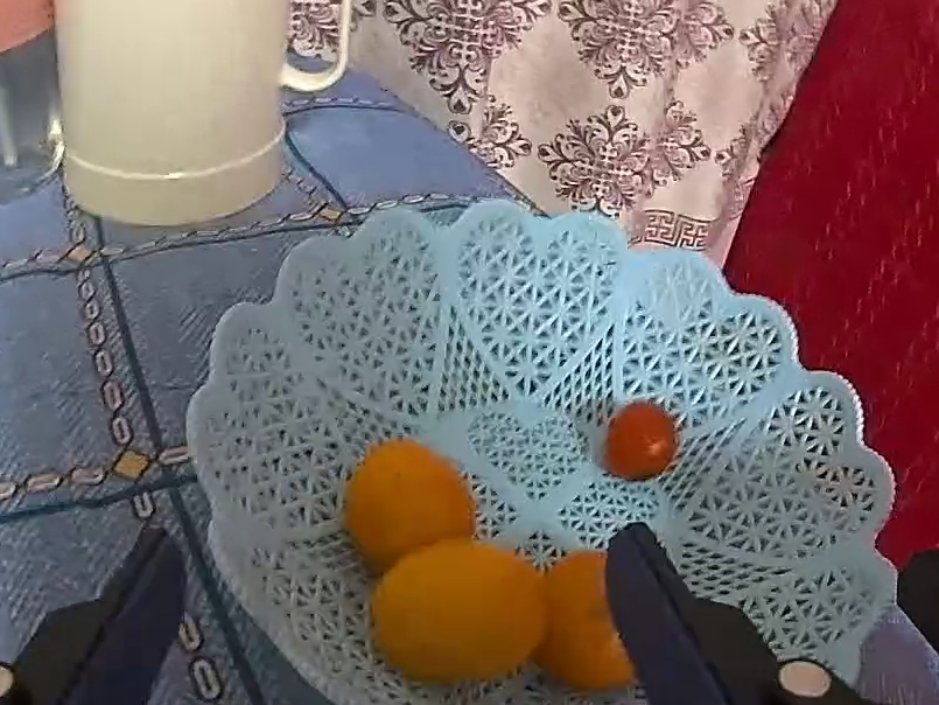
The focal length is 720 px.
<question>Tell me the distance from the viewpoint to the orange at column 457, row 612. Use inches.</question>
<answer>6.5 in</answer>
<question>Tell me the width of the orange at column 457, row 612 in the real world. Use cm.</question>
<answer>4.3 cm</answer>
